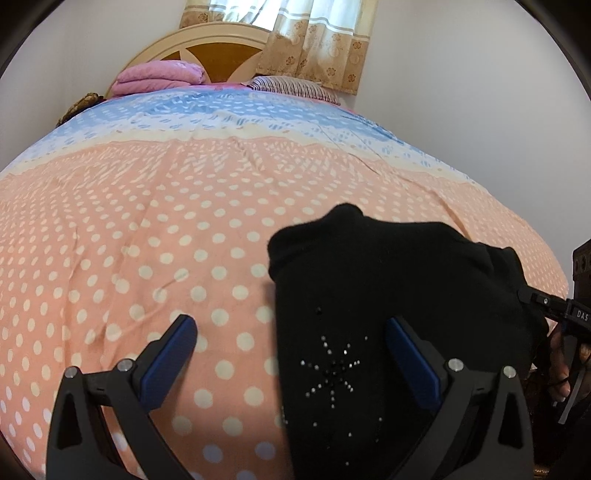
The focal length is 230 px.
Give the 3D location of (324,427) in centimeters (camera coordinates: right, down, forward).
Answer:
(1.5, 7.6, 7.5)

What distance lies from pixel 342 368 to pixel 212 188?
187mm

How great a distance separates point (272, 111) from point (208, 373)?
67.3 centimetres

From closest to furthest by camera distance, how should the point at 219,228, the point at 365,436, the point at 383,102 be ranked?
the point at 365,436, the point at 219,228, the point at 383,102

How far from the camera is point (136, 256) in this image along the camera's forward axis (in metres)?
0.129

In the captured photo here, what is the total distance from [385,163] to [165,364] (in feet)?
1.526

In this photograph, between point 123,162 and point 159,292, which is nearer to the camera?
point 159,292

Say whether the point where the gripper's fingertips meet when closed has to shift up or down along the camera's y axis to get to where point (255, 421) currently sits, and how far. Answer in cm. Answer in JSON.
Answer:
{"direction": "down", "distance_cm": 4.3}

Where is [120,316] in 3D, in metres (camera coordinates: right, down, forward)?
(-0.093, 0.036, 0.096)

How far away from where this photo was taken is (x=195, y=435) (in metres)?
0.069

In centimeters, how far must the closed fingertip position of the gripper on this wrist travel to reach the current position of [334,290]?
3.7

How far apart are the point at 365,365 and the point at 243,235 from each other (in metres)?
0.116

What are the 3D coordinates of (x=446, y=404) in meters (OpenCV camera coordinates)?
(0.047, 0.046, 0.043)

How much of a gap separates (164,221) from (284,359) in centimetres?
13.8

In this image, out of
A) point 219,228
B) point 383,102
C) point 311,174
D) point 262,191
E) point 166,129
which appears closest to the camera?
point 219,228

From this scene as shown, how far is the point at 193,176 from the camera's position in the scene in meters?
0.218

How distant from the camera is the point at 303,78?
4.362 feet

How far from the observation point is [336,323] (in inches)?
3.91

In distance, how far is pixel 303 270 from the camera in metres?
0.111

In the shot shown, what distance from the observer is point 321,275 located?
4.27 inches

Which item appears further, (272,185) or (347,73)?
(347,73)

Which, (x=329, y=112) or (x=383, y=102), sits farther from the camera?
(x=383, y=102)

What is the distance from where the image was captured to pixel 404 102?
1.513 meters

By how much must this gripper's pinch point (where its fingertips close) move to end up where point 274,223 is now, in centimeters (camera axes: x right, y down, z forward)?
(-1.1, -5.7, 4.1)

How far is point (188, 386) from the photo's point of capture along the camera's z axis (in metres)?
0.085

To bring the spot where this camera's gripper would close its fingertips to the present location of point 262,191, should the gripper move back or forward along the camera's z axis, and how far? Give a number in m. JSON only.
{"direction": "forward", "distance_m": 0.074}

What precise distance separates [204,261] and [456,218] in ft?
1.035
